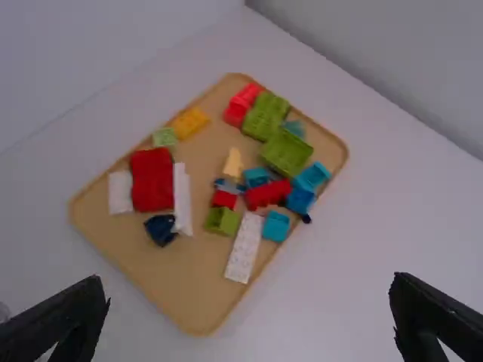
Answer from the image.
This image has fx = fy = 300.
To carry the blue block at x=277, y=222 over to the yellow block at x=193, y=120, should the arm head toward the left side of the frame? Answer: yes
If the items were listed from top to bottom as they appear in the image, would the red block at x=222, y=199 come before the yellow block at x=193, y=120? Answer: no
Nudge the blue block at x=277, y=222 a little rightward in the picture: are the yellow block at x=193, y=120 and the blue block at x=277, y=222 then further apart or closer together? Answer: further apart
